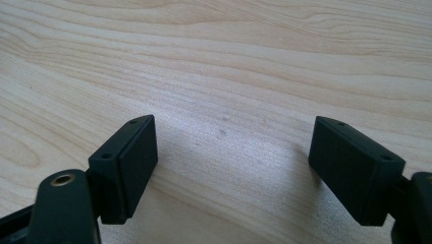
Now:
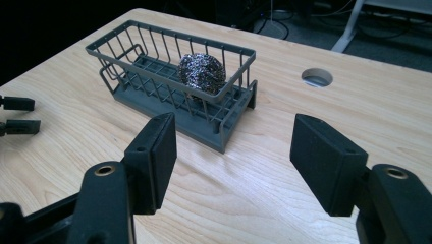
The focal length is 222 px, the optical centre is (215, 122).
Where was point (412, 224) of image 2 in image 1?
on the gripper
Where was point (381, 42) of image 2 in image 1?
out of view
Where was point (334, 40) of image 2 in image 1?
out of view
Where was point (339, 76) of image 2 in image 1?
out of view
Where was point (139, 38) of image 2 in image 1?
out of view
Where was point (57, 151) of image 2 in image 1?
out of view
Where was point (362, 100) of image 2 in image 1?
out of view
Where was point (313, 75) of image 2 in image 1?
out of view
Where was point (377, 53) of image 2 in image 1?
out of view
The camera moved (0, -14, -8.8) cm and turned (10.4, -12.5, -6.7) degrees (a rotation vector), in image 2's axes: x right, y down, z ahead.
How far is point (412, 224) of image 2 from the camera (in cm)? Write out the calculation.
Same point in image 1: it moves with the camera, so can't triangulate
Depth ≈ 4.9 cm
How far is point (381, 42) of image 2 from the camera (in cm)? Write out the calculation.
Same point in image 1: out of view, so can't triangulate
Depth ≈ 144.3 cm
